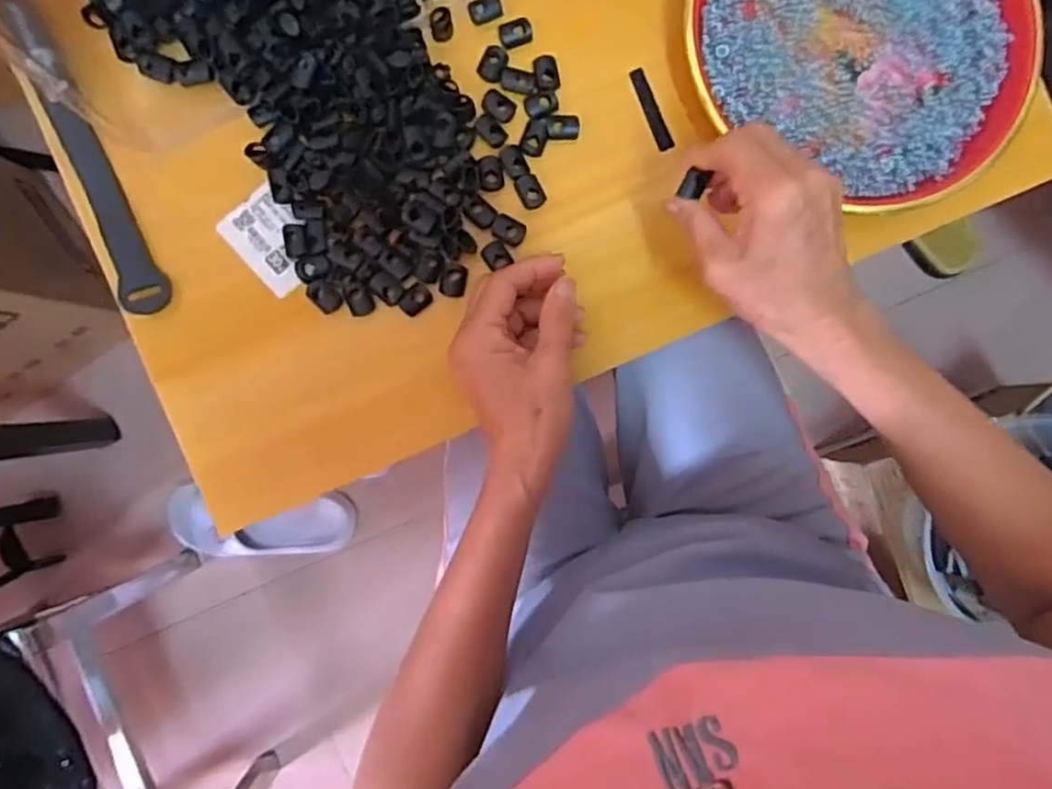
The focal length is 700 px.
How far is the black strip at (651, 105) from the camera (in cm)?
44.3
